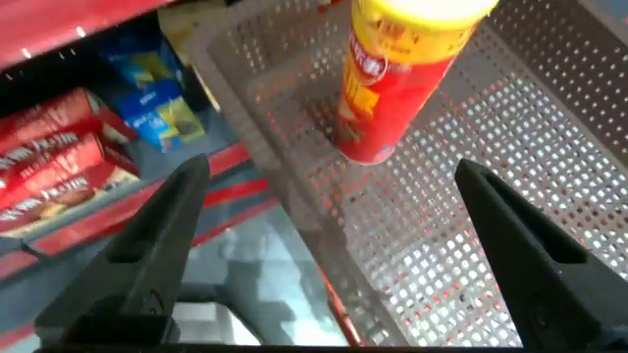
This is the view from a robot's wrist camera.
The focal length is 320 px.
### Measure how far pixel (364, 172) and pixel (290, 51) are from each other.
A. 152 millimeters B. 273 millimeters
A

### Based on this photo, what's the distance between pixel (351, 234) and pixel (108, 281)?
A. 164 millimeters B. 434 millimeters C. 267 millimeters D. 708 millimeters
C

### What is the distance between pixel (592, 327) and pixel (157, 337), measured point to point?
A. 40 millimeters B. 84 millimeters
B

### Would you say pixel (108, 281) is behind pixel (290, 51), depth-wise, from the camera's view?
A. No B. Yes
A

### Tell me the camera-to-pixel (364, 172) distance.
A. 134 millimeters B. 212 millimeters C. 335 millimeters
C

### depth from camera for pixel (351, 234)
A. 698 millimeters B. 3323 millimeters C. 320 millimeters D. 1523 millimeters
C

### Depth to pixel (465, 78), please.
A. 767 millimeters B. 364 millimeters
B

